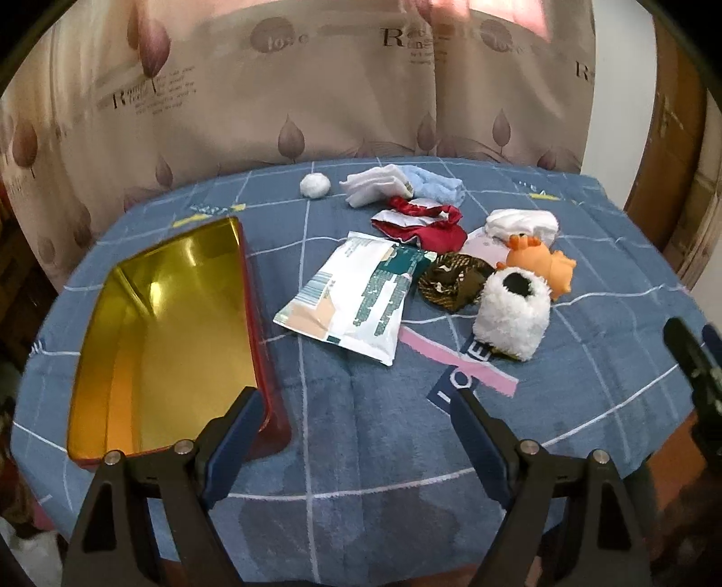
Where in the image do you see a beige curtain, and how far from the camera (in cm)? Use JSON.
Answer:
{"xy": [316, 100], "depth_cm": 39.3}

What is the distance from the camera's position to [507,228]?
0.861 ft

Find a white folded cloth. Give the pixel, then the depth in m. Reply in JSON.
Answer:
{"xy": [375, 185], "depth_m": 0.315}

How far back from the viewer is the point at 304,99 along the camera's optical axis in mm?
390

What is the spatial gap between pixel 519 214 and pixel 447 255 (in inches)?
4.70

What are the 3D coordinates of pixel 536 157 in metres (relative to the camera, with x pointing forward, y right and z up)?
(0.487, 0.436, 0.372)

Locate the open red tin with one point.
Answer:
(266,361)

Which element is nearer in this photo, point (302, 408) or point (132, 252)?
point (302, 408)

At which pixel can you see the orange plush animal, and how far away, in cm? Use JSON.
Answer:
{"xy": [537, 262], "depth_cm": 20.7}

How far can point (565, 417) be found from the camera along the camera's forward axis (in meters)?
0.150

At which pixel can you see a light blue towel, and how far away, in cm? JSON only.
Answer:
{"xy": [436, 188], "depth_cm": 33.3}

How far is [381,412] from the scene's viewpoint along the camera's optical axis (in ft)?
0.548

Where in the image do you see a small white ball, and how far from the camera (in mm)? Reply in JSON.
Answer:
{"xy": [315, 184], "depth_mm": 361}

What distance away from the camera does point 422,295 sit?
23.8 centimetres

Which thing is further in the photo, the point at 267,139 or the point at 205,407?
the point at 267,139

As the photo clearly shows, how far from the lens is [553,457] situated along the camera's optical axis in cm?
5.9

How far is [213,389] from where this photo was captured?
0.627ft

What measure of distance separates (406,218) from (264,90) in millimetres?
377

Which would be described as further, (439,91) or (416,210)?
(439,91)

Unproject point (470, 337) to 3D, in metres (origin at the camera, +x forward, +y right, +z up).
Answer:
(0.206, 0.091, -0.020)

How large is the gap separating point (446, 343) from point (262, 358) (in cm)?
13.3

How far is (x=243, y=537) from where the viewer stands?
0.379ft

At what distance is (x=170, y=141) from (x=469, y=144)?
0.622 meters
